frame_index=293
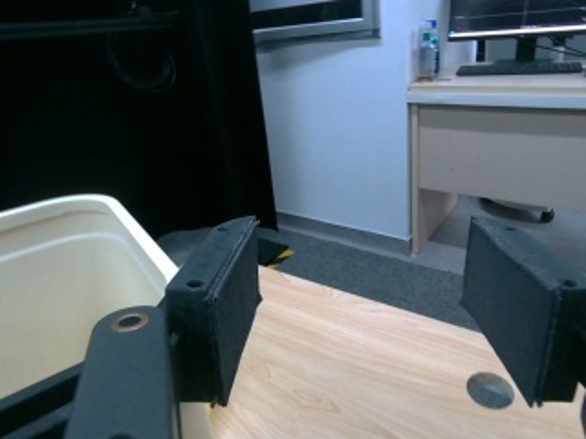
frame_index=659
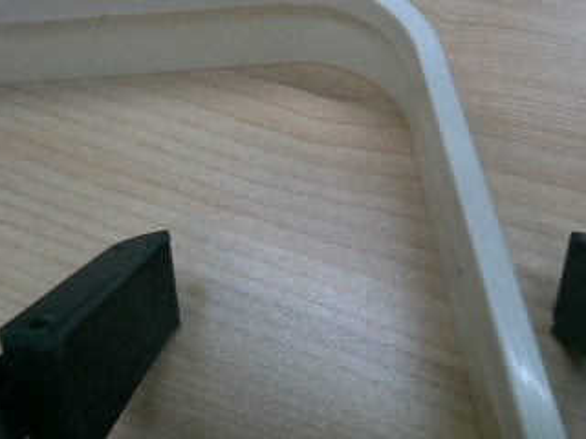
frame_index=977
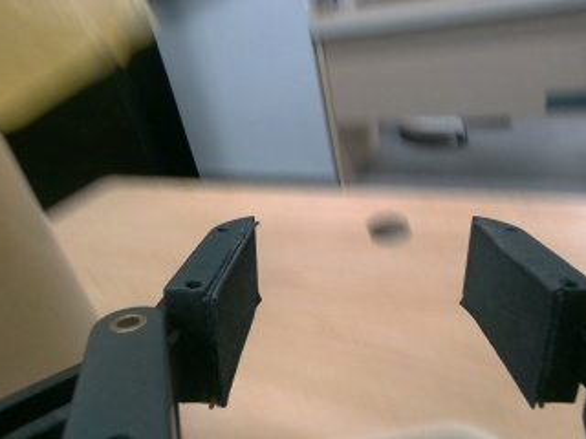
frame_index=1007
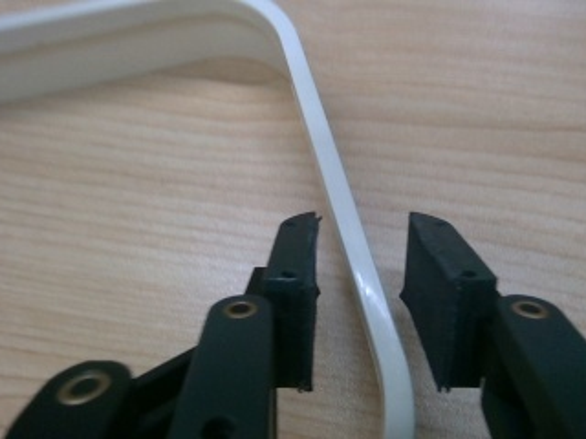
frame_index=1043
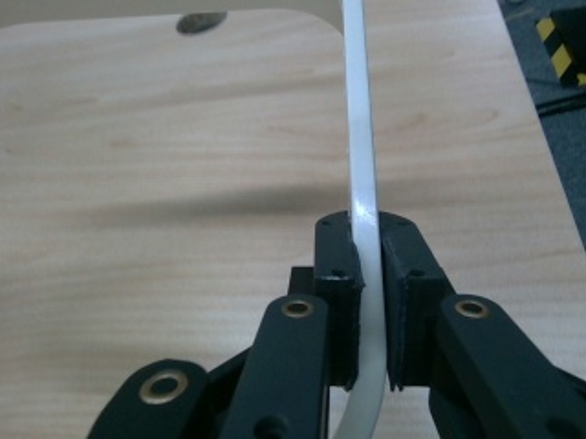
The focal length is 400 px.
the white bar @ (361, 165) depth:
0.4 feet
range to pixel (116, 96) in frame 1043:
1.1 feet
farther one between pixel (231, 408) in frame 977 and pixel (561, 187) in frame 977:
Pixel (561, 187) in frame 977
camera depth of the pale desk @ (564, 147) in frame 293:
3.8 feet
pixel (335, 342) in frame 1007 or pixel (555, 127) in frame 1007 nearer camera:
Pixel (335, 342) in frame 1007
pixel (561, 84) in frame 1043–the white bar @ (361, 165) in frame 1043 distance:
4.0 feet
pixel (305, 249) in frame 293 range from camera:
6.2 feet
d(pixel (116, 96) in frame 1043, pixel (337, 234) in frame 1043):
0.9 feet
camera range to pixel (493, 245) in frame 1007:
0.4 feet
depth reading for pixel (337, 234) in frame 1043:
0.3 feet
